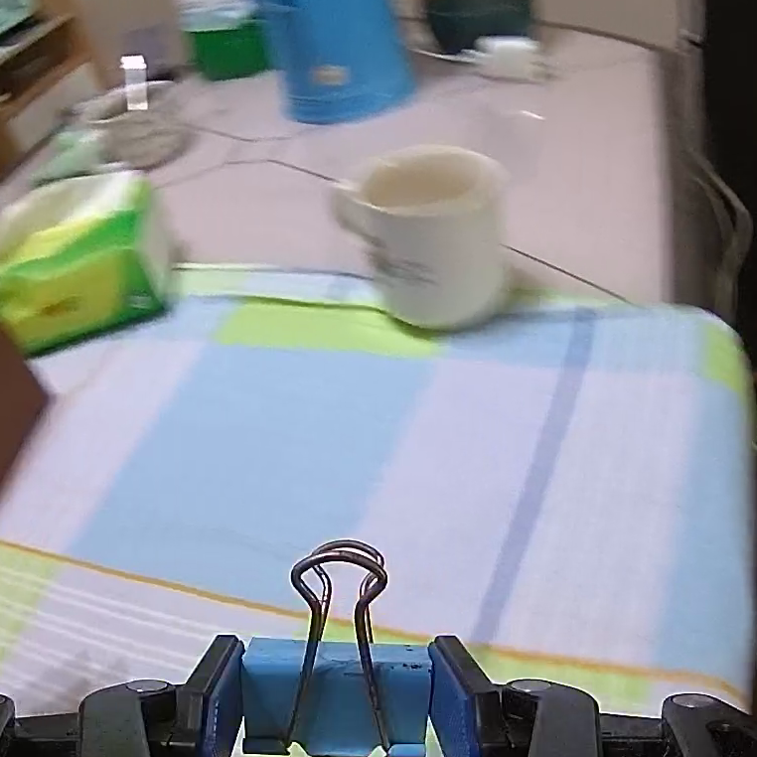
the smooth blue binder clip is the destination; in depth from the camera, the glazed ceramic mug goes closer
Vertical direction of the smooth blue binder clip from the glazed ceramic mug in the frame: down
